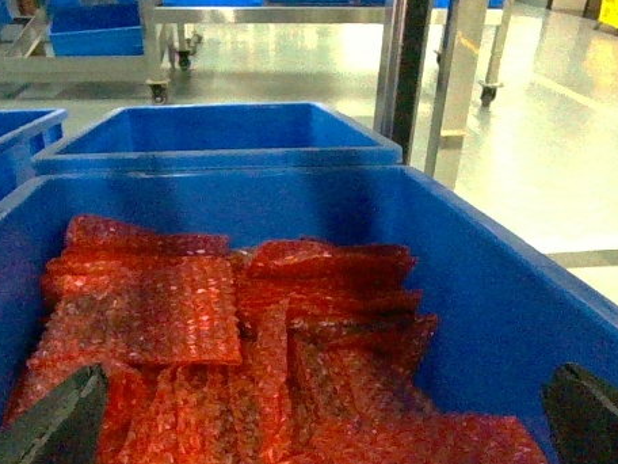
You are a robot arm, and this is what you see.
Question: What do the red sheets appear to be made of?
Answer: The red sheets appear to be made of plastic bubble wrap.

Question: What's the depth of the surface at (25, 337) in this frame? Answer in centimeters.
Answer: 37.9

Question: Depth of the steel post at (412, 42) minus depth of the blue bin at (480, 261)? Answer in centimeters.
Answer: 40.3

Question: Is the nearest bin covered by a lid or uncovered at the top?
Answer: The nearest bin is uncovered at the top.

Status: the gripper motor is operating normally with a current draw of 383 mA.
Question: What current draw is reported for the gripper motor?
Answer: The reported current draw of the gripper motor is 383 mA.

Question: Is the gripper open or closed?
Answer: It is open.

